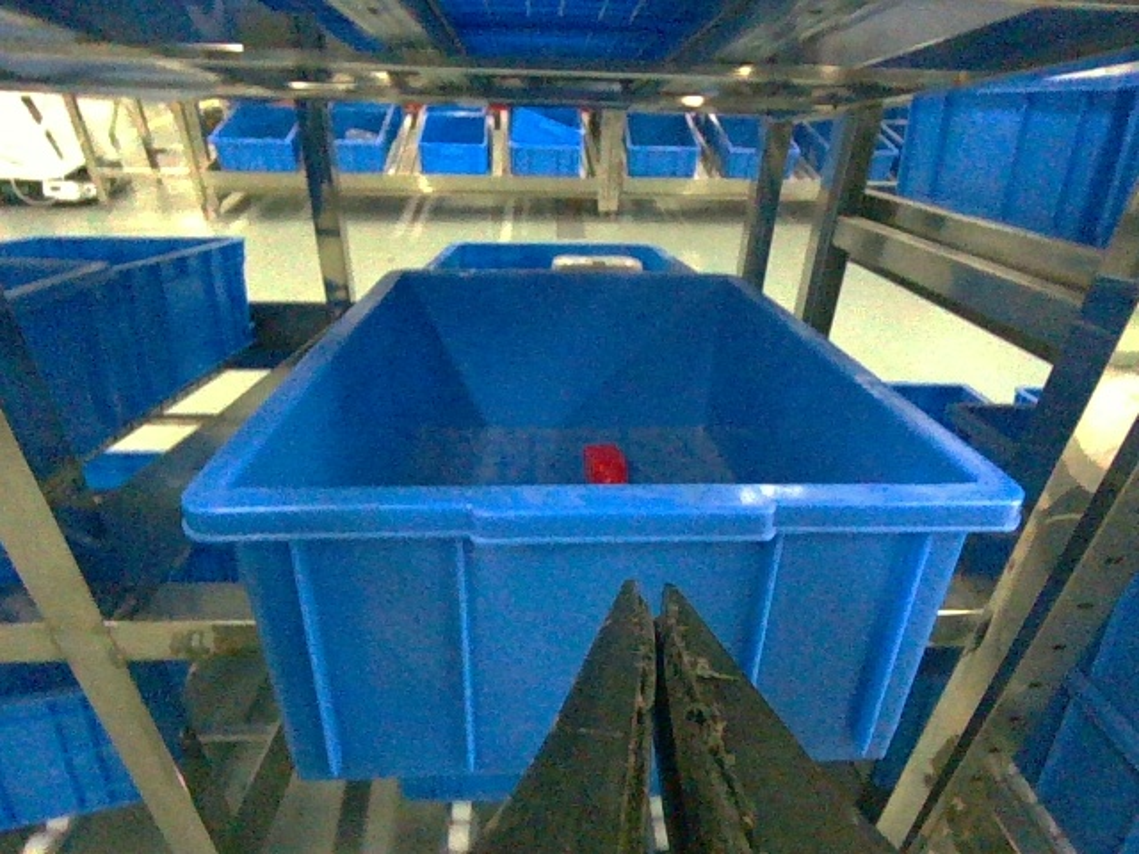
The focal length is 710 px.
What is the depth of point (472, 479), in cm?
67.7
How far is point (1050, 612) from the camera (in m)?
0.575
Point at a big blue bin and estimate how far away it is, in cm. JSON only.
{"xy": [433, 559], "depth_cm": 29.2}
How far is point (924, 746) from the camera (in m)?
0.630
